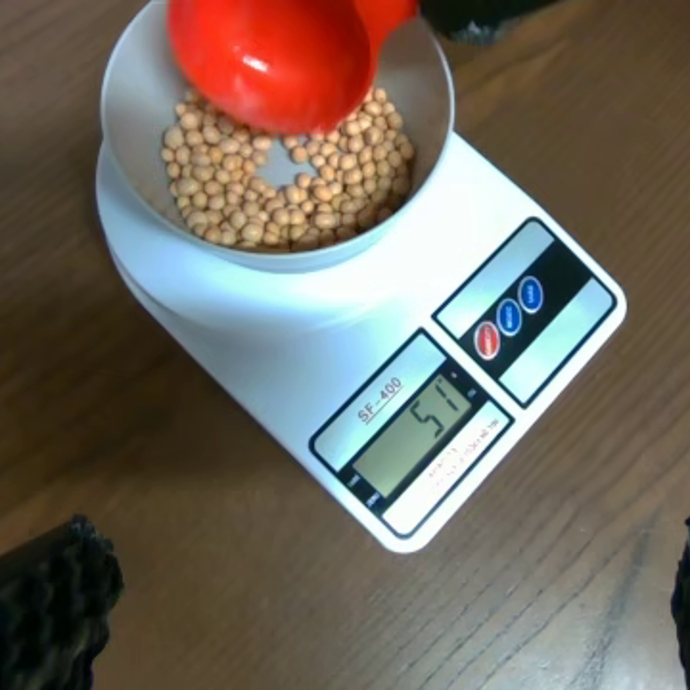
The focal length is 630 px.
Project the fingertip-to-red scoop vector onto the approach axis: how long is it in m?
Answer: 0.154
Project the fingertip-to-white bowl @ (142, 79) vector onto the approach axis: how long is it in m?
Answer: 0.177
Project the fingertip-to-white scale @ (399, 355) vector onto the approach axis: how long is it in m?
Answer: 0.158
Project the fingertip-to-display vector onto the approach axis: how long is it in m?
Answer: 0.143
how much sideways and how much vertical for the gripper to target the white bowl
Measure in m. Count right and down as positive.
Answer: (-0.095, -0.060)
